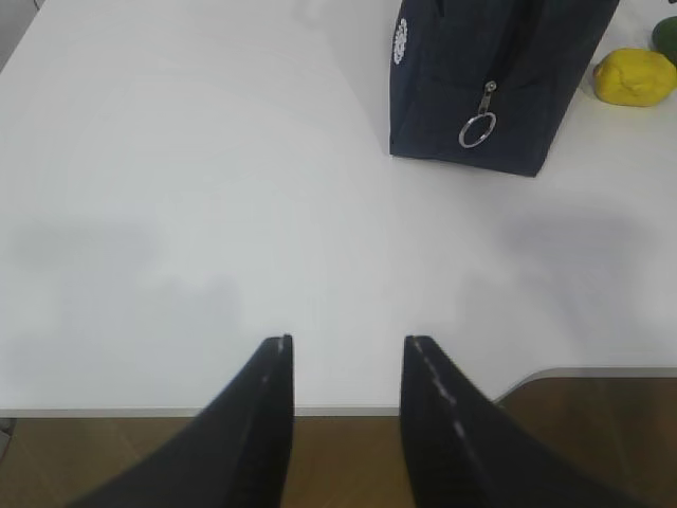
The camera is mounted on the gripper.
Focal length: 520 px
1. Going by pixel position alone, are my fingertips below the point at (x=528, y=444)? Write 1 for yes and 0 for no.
0
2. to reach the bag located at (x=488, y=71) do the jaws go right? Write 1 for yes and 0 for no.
1
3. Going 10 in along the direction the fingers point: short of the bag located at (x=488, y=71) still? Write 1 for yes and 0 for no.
0
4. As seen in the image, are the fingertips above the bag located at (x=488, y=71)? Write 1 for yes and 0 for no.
0
